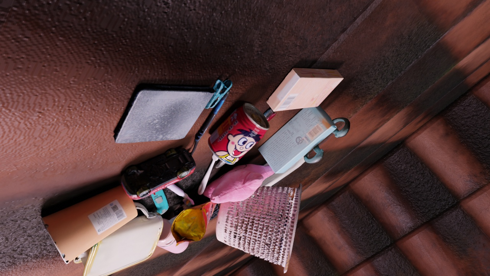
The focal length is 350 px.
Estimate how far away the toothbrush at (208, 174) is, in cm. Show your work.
Edge pixels: (216, 155), (199, 194)
Physical size across the line of sight ~ 9.2 cm
Size in pixels = sqrt((216 - 199)**2 + (194 - 155)**2) = 43 px
Distance = focal length * physical size / size in pixels = 350 * 9.2 / 43 = 74.9 cm
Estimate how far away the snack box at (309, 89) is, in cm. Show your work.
Edge pixels: (267, 103), (343, 78)
Physical size across the line of sight ~ 15.3 cm
Size in pixels = sqrt((343 - 267)**2 + (103 - 78)**2) = 80 px
Distance = focal length * physical size / size in pixels = 350 * 15.3 / 80 = 66.9 cm
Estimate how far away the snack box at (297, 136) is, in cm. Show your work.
Edge pixels: (266, 163), (326, 112)
Physical size across the line of sight ~ 17.8 cm
Size in pixels = sqrt((326 - 266)**2 + (163 - 112)**2) = 79 px
Distance = focal length * physical size / size in pixels = 350 * 17.8 / 79 = 78.9 cm
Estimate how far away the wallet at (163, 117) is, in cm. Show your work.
Edge pixels: (115, 142), (213, 90)
Physical size across the line of sight ~ 14.9 cm
Size in pixels = sqrt((213 - 115)**2 + (142 - 90)**2) = 111 px
Distance = focal length * physical size / size in pixels = 350 * 14.9 / 111 = 47.0 cm
